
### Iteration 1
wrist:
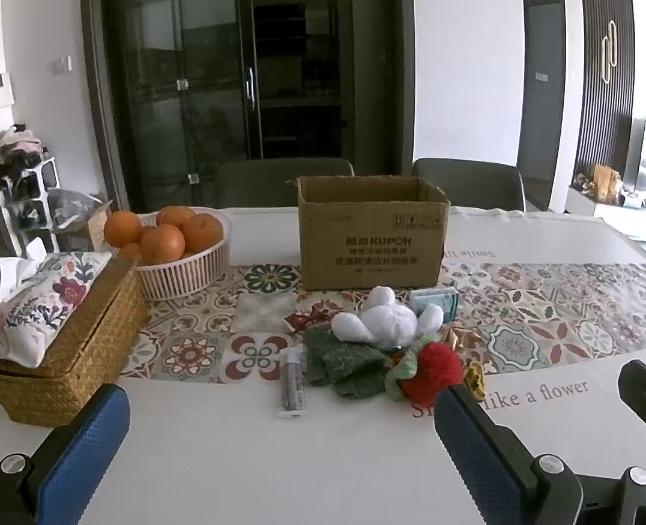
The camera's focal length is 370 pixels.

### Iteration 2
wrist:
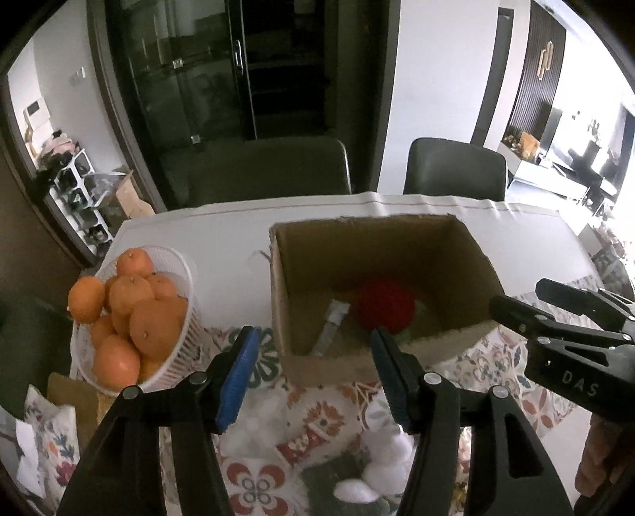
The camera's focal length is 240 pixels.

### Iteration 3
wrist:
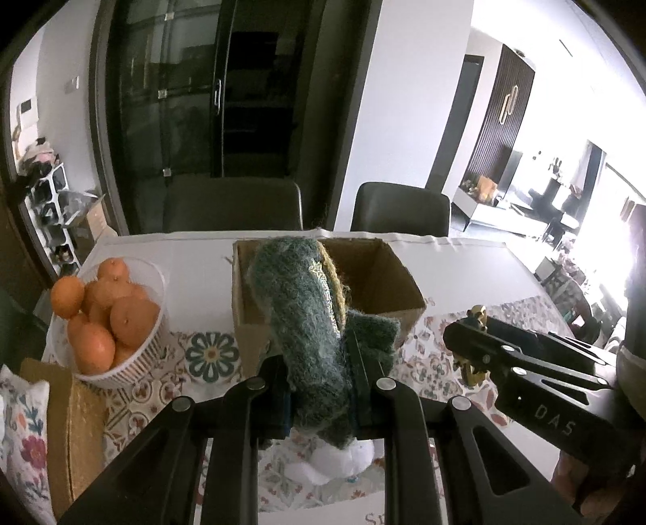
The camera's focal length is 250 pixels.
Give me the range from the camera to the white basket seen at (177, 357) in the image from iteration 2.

0.262 m

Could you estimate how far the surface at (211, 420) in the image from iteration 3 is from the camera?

0.065 m

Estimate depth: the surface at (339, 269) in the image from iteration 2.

0.325 m

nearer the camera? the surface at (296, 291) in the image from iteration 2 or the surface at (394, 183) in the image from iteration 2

the surface at (296, 291) in the image from iteration 2

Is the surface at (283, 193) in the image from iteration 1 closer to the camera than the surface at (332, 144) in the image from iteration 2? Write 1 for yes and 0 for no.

0

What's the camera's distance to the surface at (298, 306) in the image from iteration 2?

0.357 m

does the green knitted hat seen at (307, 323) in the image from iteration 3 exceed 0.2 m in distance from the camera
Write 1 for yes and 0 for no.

0

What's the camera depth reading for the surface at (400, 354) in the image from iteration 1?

0.464 m

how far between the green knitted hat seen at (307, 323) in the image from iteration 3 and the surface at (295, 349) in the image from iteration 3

0.010 m

